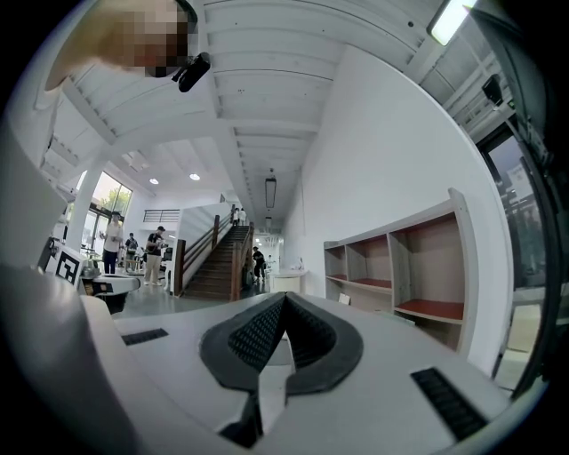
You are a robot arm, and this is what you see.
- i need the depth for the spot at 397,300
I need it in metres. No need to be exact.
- 0.4m
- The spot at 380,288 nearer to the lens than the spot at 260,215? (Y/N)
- Y
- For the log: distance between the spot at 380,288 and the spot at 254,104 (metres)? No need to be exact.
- 2.0m
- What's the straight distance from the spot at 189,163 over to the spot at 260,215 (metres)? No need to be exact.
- 3.2m
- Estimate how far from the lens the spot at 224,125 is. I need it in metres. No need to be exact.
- 1.3m
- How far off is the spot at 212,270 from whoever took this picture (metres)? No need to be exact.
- 3.2m
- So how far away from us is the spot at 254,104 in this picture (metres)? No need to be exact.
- 1.2m
